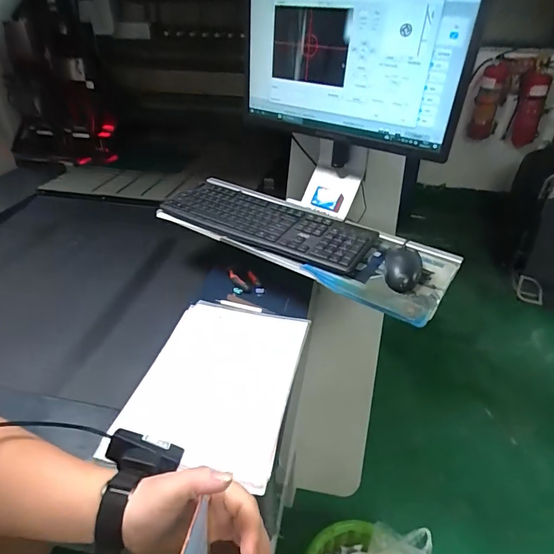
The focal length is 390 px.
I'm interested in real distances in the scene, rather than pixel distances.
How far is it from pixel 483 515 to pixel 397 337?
33.21 inches

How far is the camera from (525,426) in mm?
1520

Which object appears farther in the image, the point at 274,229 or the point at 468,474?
the point at 468,474

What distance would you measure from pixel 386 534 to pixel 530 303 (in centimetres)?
166.5

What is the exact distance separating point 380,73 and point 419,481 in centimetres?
124.7

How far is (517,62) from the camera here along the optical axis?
7.320ft

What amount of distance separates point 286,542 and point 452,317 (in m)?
1.283

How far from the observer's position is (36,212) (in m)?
1.116

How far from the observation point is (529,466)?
139.2 centimetres

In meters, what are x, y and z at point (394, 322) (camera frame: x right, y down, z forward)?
(0.580, 0.225, 1.951)

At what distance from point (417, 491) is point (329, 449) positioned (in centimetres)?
36.5

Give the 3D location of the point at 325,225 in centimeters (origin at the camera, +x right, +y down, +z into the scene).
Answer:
(9.5, -9.9, 76.3)

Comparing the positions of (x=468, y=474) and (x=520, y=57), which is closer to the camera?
(x=468, y=474)

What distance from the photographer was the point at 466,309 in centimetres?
199.4

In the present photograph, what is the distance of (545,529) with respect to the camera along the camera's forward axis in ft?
4.111

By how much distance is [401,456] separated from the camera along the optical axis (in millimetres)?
1386

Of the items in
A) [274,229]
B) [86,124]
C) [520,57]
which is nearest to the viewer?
[274,229]

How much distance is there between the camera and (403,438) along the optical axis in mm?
1448

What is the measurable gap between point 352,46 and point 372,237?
0.322m

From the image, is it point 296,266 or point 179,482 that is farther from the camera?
point 296,266

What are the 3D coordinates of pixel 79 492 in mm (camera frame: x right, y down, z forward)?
(-164, 179, 328)

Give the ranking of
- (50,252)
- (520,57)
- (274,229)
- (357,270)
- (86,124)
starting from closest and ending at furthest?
(357,270), (274,229), (50,252), (86,124), (520,57)

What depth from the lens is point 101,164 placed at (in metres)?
1.370
